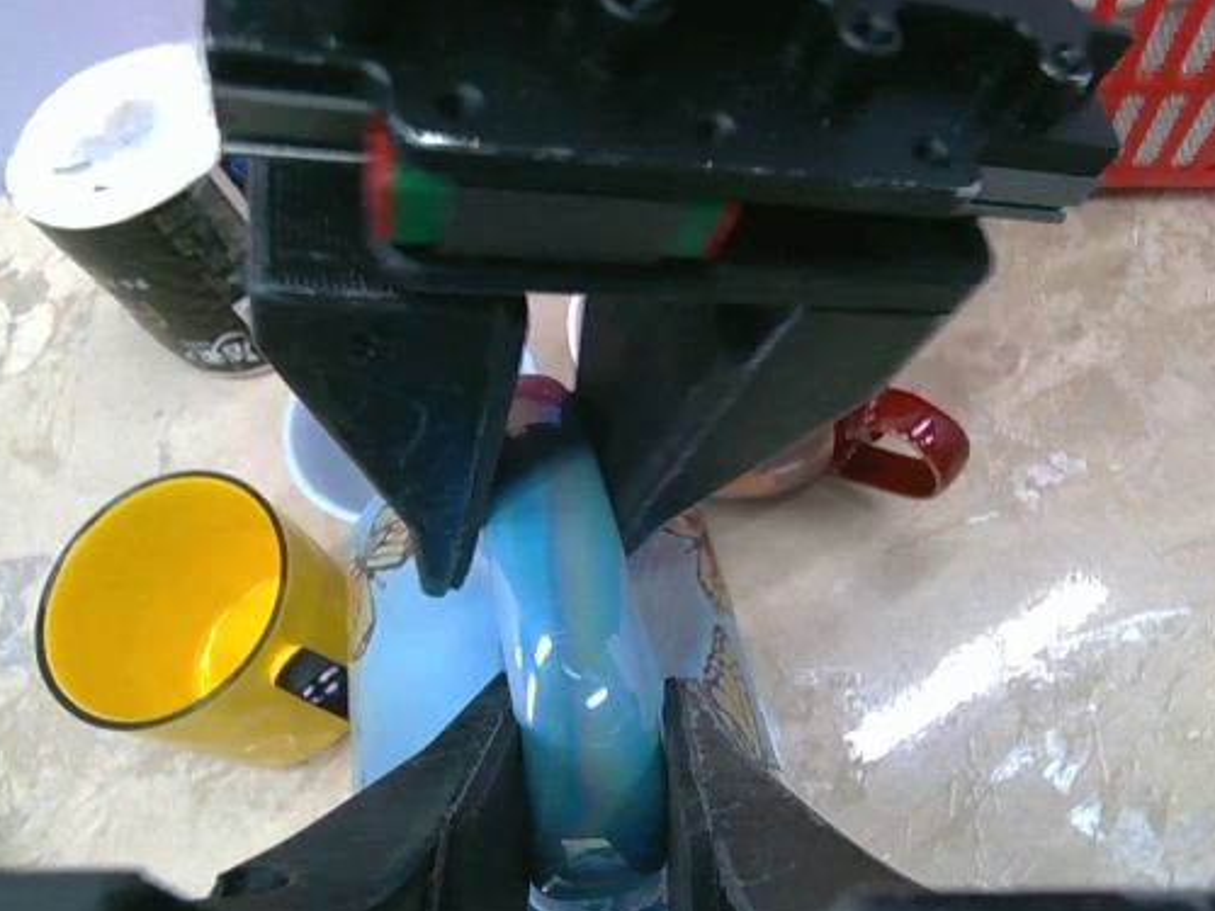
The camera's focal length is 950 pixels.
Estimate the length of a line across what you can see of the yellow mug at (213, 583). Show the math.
Physical size ≈ 8.6 cm
Edge pixels: (174, 744), (238, 483)
Size in the image = √((238 − 174)² + (744 − 483)²) = 269 px
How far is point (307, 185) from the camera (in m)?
0.082
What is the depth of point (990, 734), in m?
0.324
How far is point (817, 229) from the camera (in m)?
0.090
